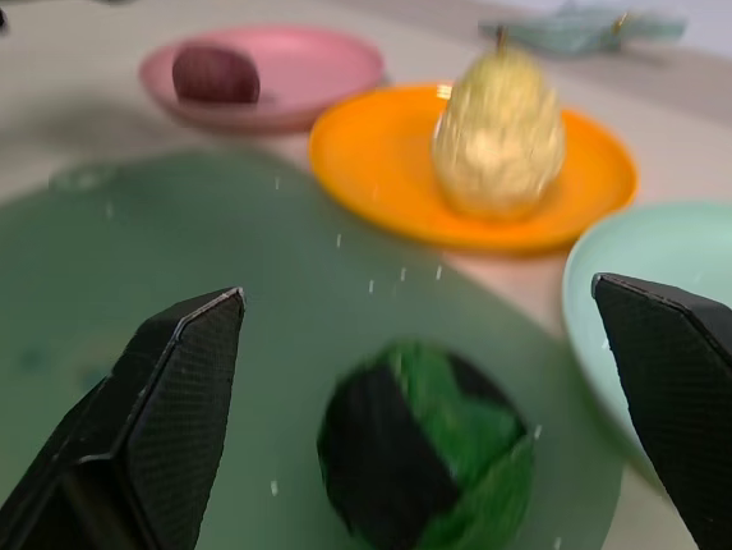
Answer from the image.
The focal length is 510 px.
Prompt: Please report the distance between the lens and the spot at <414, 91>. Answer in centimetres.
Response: About 37.9 centimetres from the camera.

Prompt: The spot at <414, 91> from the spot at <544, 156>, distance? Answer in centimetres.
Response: About 15.8 centimetres.

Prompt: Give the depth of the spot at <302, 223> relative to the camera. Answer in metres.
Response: That's 0.275 metres.

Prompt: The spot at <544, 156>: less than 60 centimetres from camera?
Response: yes

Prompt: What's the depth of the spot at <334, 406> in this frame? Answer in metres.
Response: It's roughly 0.139 metres from the lens.

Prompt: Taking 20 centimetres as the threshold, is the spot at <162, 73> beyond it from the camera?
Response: yes

